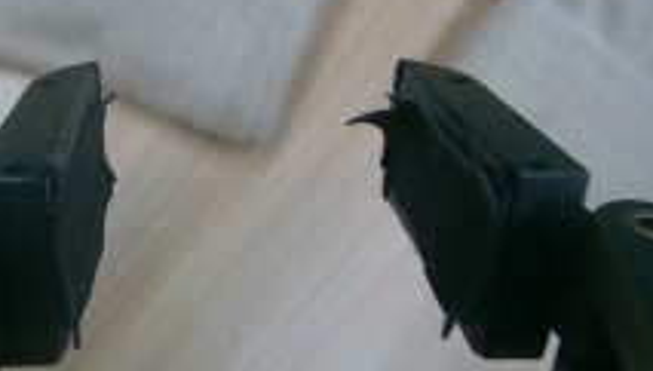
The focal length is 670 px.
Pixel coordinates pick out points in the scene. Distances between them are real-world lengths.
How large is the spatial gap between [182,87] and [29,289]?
0.106 m

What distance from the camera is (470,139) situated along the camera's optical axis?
3.53 inches

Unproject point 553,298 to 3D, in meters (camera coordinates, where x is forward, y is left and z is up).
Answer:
(0.087, -0.026, -0.013)

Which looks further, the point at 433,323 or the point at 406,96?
the point at 433,323

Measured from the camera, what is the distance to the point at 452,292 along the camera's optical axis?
95 millimetres

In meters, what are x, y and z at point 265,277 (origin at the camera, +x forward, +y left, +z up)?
(0.182, 0.017, -0.025)

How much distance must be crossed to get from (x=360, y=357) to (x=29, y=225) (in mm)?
127

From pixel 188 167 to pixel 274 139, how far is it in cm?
2.6

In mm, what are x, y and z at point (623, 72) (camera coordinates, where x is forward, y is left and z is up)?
(209, -85, 34)

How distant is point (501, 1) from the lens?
0.686ft

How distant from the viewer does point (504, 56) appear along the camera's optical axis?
0.657ft

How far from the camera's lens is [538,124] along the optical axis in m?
0.198

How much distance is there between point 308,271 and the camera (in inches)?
7.34

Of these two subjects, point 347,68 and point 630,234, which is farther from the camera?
point 347,68

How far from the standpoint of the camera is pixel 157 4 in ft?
0.572

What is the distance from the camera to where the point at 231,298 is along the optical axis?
0.178m

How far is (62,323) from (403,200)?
55 mm

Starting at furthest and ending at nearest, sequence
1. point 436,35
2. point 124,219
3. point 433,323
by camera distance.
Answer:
point 436,35
point 433,323
point 124,219

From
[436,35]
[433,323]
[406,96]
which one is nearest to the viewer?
[406,96]

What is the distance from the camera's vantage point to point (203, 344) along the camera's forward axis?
17.3 centimetres

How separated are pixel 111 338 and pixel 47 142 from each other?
9.9 cm

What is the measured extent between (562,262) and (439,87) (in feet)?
0.101

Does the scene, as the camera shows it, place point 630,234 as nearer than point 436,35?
Yes
